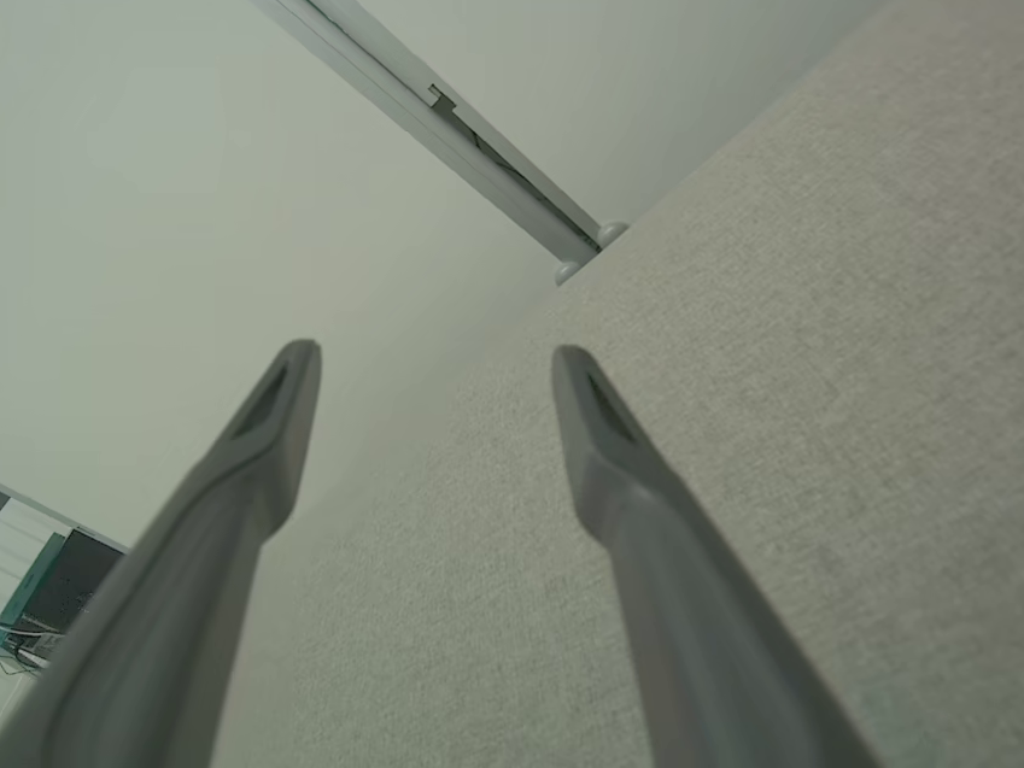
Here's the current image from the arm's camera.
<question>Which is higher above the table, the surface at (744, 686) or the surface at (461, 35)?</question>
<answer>surface at (461, 35)</answer>
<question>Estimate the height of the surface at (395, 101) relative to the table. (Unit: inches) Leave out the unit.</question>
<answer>5.9</answer>
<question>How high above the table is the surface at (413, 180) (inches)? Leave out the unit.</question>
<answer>3.2</answer>
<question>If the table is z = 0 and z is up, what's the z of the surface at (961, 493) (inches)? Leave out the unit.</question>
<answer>0.0</answer>
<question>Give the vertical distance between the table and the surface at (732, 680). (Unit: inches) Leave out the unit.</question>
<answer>4.7</answer>
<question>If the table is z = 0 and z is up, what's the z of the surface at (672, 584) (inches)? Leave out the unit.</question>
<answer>4.8</answer>
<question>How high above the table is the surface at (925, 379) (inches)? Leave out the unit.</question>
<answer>0.0</answer>
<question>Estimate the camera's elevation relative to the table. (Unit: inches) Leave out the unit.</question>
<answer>7.0</answer>
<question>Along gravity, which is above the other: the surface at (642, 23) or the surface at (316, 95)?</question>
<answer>surface at (316, 95)</answer>
